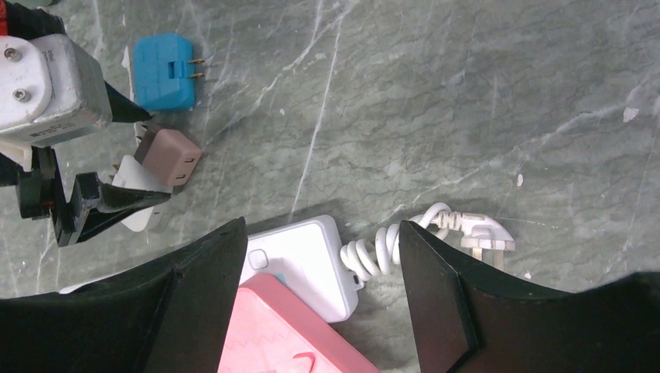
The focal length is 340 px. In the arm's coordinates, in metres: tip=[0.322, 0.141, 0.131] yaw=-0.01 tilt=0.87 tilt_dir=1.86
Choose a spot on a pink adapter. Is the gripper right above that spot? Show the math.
Pink adapter: pixel (282, 341)
Spot straight below the gripper: (380, 201)
Error right in the picture: about -0.054 m
Error up in the picture: about -0.093 m
Picture right, in the arm's axes = (cos(yaw), sin(yaw)) = (cos(-0.01), sin(-0.01)) = (1.000, -0.010)
Picture up, in the arm's axes = (-sin(yaw), cos(yaw)) = (0.010, 1.000)
Move = error right * picture right + error up * picture up = -0.054 * (1.000, -0.010) + (-0.093) * (0.010, 1.000) = (-0.055, -0.092) m
Goal = tip + move = (0.322, 0.141) + (-0.055, -0.092) = (0.267, 0.049) m
Distance to move = sqrt((-0.055)^2 + (-0.092)^2) = 0.107 m
Lined up (within 0.02 m)? 0.107 >= 0.02, so no
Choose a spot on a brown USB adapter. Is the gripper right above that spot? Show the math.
Brown USB adapter: pixel (168, 155)
Spot straight below the gripper: (380, 201)
Error right in the picture: about -0.179 m
Error up in the picture: about 0.036 m
Picture right, in the arm's axes = (cos(yaw), sin(yaw)) = (cos(-0.01), sin(-0.01)) = (1.000, -0.010)
Picture up, in the arm's axes = (-sin(yaw), cos(yaw)) = (0.010, 1.000)
Move = error right * picture right + error up * picture up = -0.179 * (1.000, -0.010) + 0.036 * (0.010, 1.000) = (-0.179, 0.038) m
Goal = tip + move = (0.322, 0.141) + (-0.179, 0.038) = (0.143, 0.179) m
Distance to move = sqrt((-0.179)^2 + 0.038^2) = 0.183 m
Lined up (within 0.02 m)? 0.183 >= 0.02, so no
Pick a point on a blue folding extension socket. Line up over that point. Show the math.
Blue folding extension socket: pixel (163, 62)
Spot straight below the gripper: (380, 201)
Error right in the picture: about -0.190 m
Error up in the picture: about 0.119 m
Picture right, in the arm's axes = (cos(yaw), sin(yaw)) = (cos(-0.01), sin(-0.01)) = (1.000, -0.010)
Picture up, in the arm's axes = (-sin(yaw), cos(yaw)) = (0.010, 1.000)
Move = error right * picture right + error up * picture up = -0.190 * (1.000, -0.010) + 0.119 * (0.010, 1.000) = (-0.189, 0.121) m
Goal = tip + move = (0.322, 0.141) + (-0.189, 0.121) = (0.133, 0.262) m
Distance to move = sqrt((-0.189)^2 + 0.121^2) = 0.224 m
Lined up to begin with (within 0.02 m)? 0.224 >= 0.02, so no
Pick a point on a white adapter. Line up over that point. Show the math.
White adapter: pixel (134, 178)
Spot straight below the gripper: (380, 201)
Error right in the picture: about -0.230 m
Error up in the picture: about 0.016 m
Picture right, in the arm's axes = (cos(yaw), sin(yaw)) = (cos(-0.01), sin(-0.01)) = (1.000, -0.010)
Picture up, in the arm's axes = (-sin(yaw), cos(yaw)) = (0.010, 1.000)
Move = error right * picture right + error up * picture up = -0.230 * (1.000, -0.010) + 0.016 * (0.010, 1.000) = (-0.230, 0.018) m
Goal = tip + move = (0.322, 0.141) + (-0.230, 0.018) = (0.092, 0.159) m
Distance to move = sqrt((-0.230)^2 + 0.018^2) = 0.231 m
Lined up to begin with (within 0.02 m)? 0.231 >= 0.02, so no
